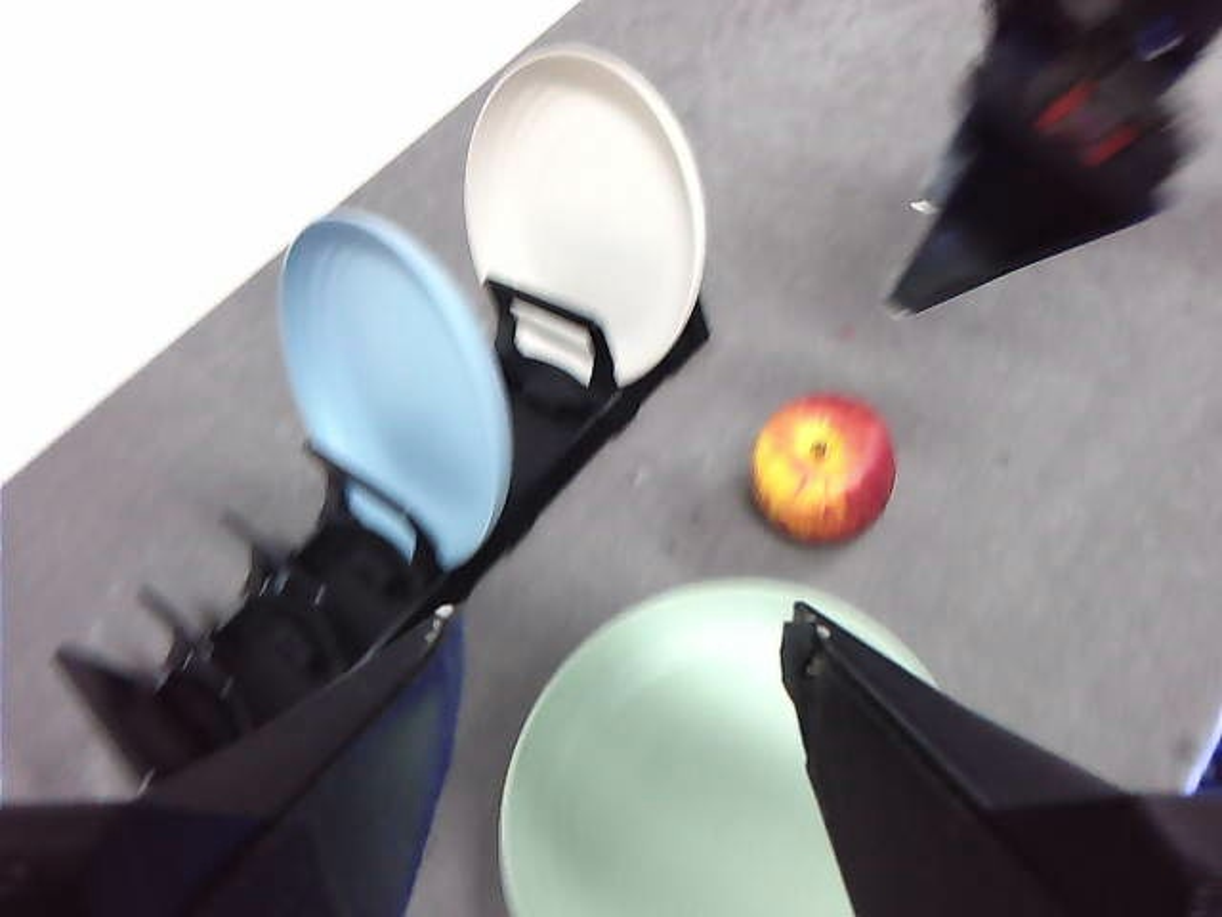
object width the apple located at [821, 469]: 7 cm
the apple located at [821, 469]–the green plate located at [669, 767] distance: 16 cm
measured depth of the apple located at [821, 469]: 42 cm
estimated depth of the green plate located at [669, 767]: 41 cm
